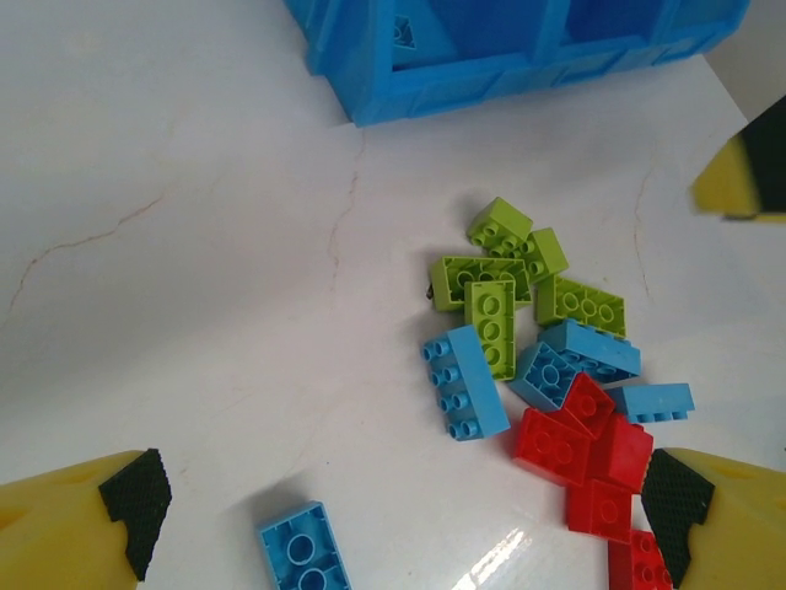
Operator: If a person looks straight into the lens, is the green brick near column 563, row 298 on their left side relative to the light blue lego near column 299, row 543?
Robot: yes
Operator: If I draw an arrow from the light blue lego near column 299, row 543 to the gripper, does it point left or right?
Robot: right
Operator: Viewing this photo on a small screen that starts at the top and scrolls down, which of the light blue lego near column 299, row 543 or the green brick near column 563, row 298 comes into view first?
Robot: the green brick
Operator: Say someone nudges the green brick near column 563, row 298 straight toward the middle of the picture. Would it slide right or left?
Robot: left
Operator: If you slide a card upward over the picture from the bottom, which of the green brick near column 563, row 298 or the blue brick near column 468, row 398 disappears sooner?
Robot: the blue brick
